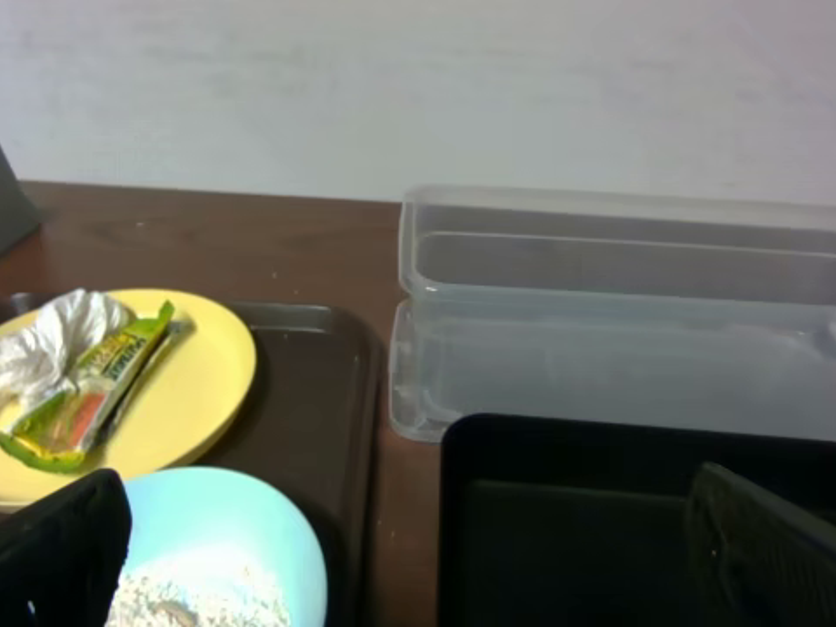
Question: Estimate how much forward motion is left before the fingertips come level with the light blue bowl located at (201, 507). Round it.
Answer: About 11 centimeters along the axis.

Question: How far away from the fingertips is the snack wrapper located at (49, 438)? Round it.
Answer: My estimate: 28 centimeters.

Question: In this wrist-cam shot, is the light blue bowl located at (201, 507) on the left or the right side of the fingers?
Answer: I'm going with left.

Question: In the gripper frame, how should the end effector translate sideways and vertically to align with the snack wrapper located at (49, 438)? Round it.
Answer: In the end effector's frame, pointing the fingers straight at the snack wrapper located at (49, 438) calls for a shift of 19 centimeters to the left and 12 centimeters down.

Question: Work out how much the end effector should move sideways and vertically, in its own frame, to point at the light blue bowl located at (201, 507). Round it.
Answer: The gripper should go 8 centimeters to the left and 11 centimeters down.

